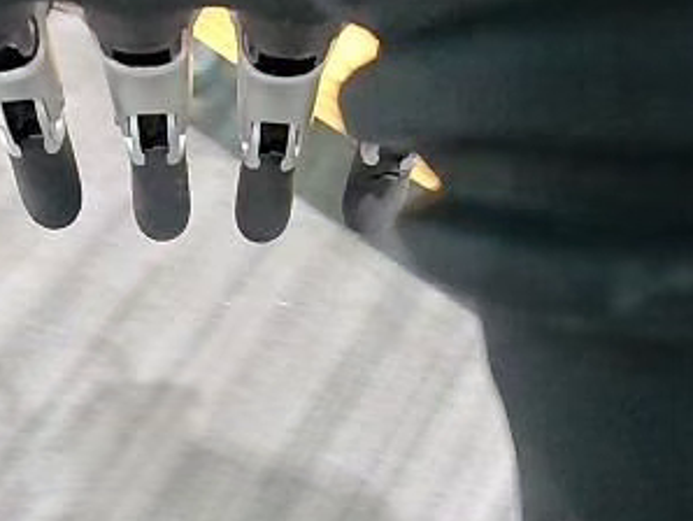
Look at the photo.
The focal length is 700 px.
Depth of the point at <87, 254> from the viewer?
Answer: The camera is 24.8 in from the point at <87, 254>.
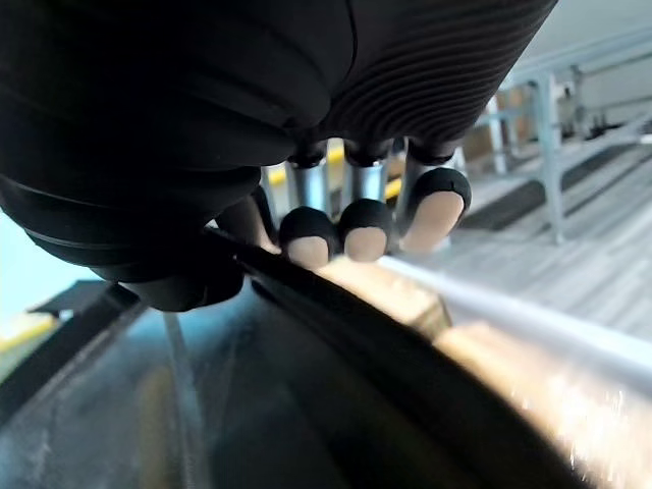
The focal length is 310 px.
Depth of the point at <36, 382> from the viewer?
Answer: The camera is 8.7 in from the point at <36, 382>.
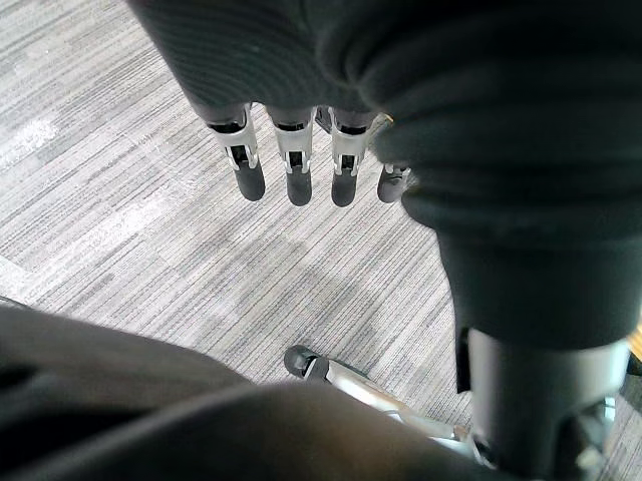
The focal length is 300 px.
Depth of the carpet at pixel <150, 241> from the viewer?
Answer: The camera is 23.7 in from the carpet at pixel <150, 241>.
